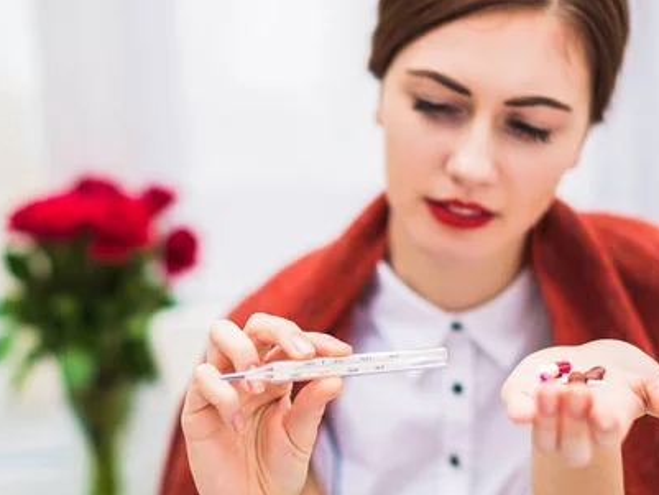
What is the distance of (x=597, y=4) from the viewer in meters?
0.54

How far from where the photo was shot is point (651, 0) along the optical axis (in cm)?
67

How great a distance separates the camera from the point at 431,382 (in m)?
0.61

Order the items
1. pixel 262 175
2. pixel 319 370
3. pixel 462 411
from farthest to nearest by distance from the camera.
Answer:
pixel 262 175
pixel 462 411
pixel 319 370

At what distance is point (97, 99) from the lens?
120 centimetres

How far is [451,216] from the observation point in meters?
0.55

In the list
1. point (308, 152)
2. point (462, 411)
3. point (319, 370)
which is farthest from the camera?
point (308, 152)

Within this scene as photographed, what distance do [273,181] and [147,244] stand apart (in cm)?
19

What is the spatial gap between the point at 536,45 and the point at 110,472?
870mm

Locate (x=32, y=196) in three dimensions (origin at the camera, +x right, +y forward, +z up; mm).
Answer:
(-479, 1258, 82)

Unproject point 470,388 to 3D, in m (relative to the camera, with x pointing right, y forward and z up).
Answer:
(0.10, 0.60, -0.10)

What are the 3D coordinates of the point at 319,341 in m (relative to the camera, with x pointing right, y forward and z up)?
(-0.01, 0.48, -0.06)

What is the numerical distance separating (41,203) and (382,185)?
1.73ft

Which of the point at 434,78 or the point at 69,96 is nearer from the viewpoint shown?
the point at 434,78

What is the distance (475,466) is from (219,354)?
233mm

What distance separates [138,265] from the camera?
1075mm

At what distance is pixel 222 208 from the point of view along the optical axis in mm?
1117

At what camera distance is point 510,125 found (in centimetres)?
51

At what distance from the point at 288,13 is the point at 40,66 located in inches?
20.1

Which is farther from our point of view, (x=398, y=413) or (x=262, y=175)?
(x=262, y=175)

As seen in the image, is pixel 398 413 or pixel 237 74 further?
pixel 237 74

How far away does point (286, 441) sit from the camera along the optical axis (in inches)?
19.9
